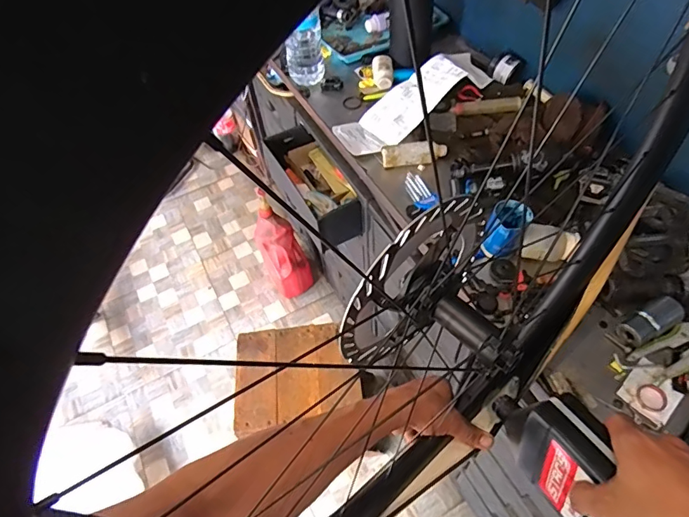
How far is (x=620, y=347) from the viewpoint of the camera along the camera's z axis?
0.626 meters

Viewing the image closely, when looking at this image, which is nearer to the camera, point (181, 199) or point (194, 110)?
point (194, 110)

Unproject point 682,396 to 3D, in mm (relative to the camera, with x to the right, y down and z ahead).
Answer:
(431, 176, 588)

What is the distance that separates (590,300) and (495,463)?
55.7 centimetres

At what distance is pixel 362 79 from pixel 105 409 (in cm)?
130.1

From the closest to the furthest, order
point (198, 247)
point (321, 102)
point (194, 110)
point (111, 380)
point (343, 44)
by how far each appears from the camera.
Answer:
point (194, 110)
point (321, 102)
point (343, 44)
point (111, 380)
point (198, 247)

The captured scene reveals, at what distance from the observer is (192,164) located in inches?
83.96

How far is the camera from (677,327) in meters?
0.622

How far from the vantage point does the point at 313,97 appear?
992mm

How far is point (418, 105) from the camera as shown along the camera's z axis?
0.909 m

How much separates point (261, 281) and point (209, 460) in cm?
139.6

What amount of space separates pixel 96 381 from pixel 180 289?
416mm

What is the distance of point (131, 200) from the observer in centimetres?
10.7

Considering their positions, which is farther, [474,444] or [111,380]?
[111,380]

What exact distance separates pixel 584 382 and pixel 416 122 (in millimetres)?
543

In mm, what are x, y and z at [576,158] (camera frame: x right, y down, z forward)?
(383, -165, 761)

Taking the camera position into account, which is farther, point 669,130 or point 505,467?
point 505,467

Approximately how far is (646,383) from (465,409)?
0.244 metres

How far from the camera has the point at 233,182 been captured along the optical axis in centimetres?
201.0

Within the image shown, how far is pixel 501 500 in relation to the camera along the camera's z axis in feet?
3.328

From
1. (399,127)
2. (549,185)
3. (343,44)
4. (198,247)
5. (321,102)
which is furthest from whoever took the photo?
(198,247)

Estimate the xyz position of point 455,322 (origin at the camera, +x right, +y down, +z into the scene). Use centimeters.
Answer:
(7.9, 4.6, 32.9)

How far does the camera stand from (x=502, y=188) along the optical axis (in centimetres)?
74.9
